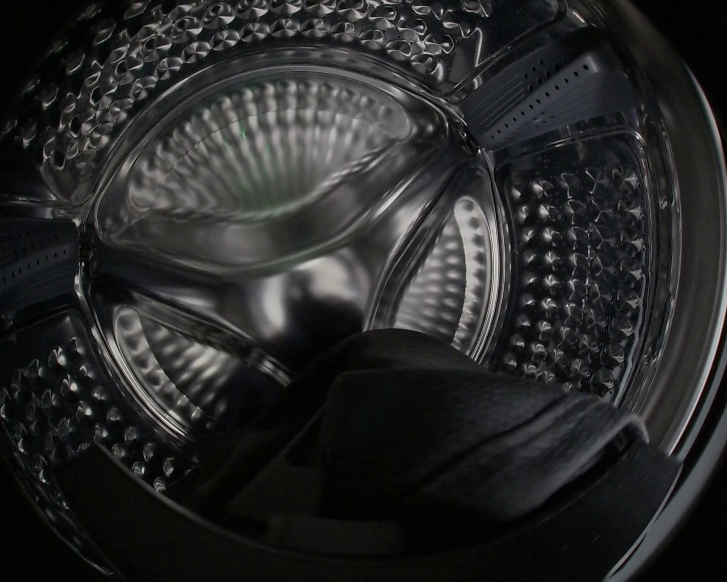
Operator: Is pixel (399, 122) farther from the camera than pixel (507, 340), or is it the other way around?
Robot: Pixel (507, 340)
Operator: Is pixel (493, 226) farther from the camera than pixel (503, 164), or is it the other way around?
Robot: Pixel (493, 226)
Operator: Depth to pixel (465, 146), please.
Robot: 18.1 centimetres
Operator: distance from camera to pixel (392, 137)?
Robot: 16.0 centimetres
Operator: Depth of pixel (445, 166) from the viewer?
Robot: 18.2 centimetres
